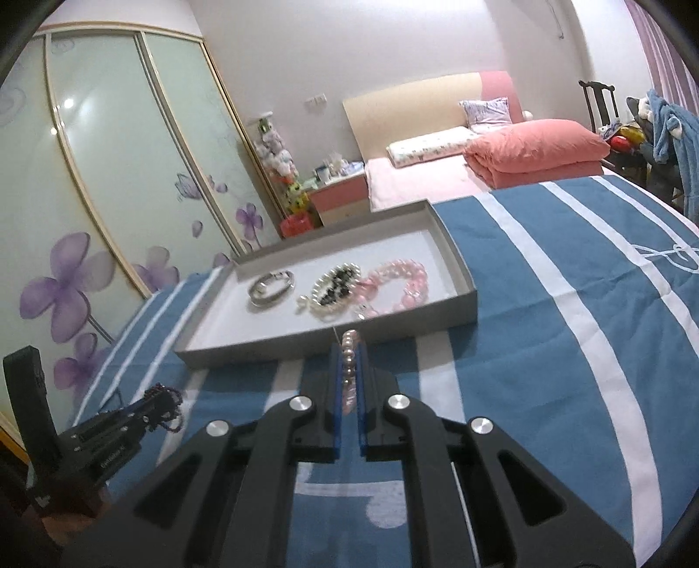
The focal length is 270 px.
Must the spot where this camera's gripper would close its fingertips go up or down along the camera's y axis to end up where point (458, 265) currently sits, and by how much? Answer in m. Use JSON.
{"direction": "up", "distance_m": 0.055}

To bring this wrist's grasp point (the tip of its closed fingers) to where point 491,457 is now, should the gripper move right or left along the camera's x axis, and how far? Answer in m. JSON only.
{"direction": "right", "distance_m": 0.033}

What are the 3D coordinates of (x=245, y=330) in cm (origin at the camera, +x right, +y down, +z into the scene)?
(-12.7, 5.6, 31.3)

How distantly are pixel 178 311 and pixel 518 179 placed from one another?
1276 mm

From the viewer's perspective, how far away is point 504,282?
0.227 metres

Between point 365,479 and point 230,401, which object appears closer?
point 365,479

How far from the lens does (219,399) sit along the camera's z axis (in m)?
0.234

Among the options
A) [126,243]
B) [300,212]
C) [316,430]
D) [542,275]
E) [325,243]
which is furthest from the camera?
[300,212]

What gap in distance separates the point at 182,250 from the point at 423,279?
1.361 meters

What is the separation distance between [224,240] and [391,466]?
1716mm

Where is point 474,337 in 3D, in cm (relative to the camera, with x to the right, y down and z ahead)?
(10.0, 4.2, 19.5)

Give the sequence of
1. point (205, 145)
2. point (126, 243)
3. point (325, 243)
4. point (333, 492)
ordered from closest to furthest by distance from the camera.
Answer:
point (333, 492) < point (325, 243) < point (126, 243) < point (205, 145)

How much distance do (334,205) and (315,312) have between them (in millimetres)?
1843

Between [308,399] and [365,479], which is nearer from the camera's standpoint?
[308,399]

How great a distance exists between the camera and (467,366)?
0.178 metres

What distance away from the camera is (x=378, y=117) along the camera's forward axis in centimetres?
181.8

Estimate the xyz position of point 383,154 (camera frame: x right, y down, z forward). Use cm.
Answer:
(28.2, -105.7, 198.4)

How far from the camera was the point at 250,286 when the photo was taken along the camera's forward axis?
399 mm

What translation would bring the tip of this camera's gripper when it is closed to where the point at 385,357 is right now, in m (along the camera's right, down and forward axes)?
(0.030, 0.023, 0.084)

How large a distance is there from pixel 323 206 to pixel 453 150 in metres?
1.056

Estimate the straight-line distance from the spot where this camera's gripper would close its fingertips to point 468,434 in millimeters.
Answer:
78

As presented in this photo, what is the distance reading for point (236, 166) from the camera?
1.814 m

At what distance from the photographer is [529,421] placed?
0.125 m

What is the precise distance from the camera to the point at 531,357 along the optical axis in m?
0.159

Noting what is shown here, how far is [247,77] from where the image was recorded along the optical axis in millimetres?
1654

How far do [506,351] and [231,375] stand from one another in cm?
26.2

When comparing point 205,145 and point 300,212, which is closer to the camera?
point 205,145
